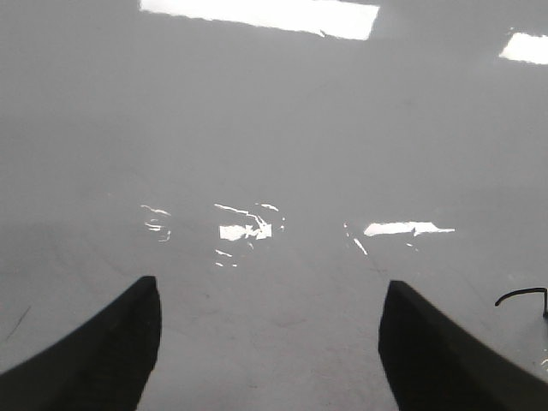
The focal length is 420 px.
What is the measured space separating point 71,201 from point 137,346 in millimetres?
135

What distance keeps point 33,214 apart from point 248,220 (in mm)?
104

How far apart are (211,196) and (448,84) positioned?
16.9 cm

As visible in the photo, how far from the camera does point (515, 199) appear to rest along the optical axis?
0.290 metres

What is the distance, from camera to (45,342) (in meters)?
0.202

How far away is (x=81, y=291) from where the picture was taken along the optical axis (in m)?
0.208

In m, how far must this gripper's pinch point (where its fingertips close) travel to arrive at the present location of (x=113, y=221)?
0.125

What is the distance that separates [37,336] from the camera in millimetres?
202

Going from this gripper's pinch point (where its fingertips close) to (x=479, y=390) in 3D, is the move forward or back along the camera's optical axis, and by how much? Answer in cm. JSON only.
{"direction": "back", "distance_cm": 4.8}

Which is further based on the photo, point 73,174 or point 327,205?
point 327,205

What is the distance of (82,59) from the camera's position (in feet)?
0.683

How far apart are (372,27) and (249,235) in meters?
0.146

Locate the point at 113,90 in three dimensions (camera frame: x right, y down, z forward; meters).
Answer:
(-0.080, -0.049, 0.212)

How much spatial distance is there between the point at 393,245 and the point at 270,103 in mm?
115

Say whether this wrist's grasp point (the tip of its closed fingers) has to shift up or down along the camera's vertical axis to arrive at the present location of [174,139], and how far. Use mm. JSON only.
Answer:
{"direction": "up", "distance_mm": 58}

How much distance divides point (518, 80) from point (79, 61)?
0.275 m

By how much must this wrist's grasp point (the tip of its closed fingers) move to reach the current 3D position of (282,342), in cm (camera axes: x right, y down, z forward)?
(0.5, 5.5, 12.5)

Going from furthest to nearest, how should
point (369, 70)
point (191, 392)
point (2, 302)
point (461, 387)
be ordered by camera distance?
point (369, 70) → point (191, 392) → point (2, 302) → point (461, 387)

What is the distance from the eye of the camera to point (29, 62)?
7.91 inches

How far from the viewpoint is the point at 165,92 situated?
220 mm

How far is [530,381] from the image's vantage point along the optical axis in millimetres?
72

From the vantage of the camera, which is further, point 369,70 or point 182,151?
point 369,70

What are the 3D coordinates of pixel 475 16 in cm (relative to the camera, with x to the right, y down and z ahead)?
(13.2, -11.3, 28.1)

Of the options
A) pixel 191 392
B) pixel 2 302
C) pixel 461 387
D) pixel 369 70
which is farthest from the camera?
pixel 369 70

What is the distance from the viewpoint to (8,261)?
19.7 cm

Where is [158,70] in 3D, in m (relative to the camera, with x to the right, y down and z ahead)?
(-0.060, -0.061, 0.220)
